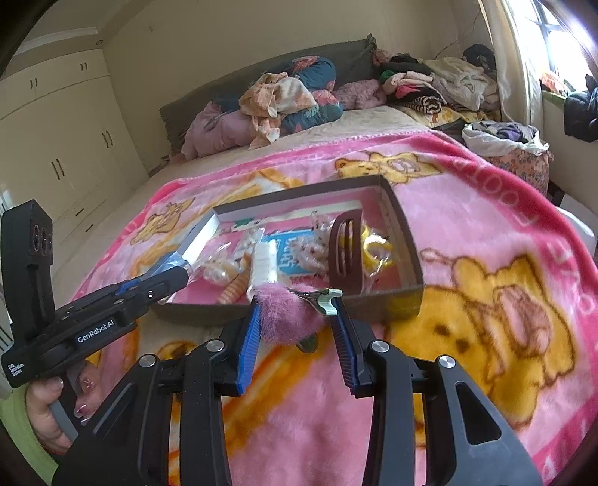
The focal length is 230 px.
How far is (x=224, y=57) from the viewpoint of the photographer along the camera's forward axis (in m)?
1.59

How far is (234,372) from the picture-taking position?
6.7 centimetres

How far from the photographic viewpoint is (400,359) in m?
0.07

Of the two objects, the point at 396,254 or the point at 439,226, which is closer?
the point at 396,254

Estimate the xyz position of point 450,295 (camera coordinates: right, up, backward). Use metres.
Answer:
(0.141, -0.046, -0.173)

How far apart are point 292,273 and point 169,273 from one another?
136mm

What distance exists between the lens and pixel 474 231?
22.1 cm

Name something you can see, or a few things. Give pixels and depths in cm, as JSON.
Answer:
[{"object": "pink fluffy hair clip", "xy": [283, 314], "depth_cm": 10.9}, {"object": "green metal clasp", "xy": [325, 297], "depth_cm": 11.6}]

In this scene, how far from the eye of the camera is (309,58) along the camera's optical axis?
41.01 inches

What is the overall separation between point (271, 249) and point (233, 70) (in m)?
2.31

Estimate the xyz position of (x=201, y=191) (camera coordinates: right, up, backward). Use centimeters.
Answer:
(-27.6, 15.5, -61.1)

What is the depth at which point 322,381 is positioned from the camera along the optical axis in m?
0.15

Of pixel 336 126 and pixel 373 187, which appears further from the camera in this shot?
pixel 336 126

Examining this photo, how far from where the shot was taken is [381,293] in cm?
15.5

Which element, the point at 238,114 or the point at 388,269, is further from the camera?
the point at 238,114

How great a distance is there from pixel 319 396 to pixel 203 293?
19.6 centimetres

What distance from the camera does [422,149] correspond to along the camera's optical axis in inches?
18.02

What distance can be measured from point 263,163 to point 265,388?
2.005 feet
